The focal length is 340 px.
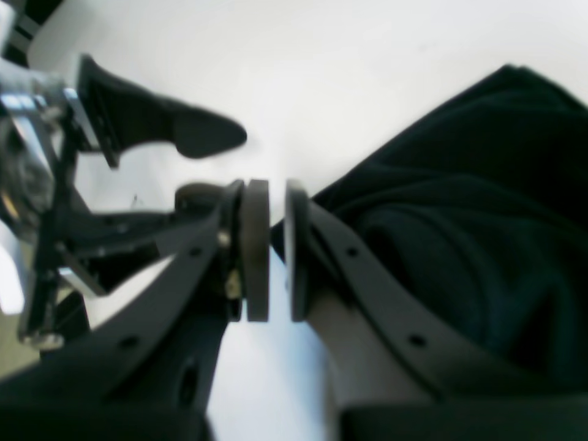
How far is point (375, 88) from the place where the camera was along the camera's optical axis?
0.708 feet

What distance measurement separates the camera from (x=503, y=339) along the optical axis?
14.5cm

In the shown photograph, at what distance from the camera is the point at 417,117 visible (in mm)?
199

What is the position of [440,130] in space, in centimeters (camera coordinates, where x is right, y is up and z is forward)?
(7.7, 4.8, 18.3)

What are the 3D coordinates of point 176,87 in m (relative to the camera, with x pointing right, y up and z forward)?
(-0.108, 0.122, 0.302)

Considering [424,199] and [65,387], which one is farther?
[424,199]

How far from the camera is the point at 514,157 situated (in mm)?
165

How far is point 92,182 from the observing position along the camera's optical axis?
32.2cm

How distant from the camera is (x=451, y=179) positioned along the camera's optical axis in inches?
6.88

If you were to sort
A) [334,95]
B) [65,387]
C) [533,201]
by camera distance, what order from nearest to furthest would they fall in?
[65,387] → [533,201] → [334,95]

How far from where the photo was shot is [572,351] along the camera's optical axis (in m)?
0.136

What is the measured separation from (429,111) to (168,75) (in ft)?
0.791

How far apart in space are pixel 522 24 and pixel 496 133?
0.066m

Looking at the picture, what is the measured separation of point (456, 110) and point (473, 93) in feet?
0.042

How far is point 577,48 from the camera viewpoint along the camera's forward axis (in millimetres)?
170

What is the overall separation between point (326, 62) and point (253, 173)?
0.305 ft

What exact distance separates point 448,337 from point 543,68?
0.182m

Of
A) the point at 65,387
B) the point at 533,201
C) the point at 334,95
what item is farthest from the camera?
the point at 334,95

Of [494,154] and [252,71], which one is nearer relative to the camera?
[494,154]

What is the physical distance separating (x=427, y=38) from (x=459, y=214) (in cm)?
11.5

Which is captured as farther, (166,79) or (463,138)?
(166,79)

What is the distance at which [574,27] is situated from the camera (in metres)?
0.172

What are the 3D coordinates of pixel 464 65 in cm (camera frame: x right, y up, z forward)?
(9.6, 8.7, 19.4)
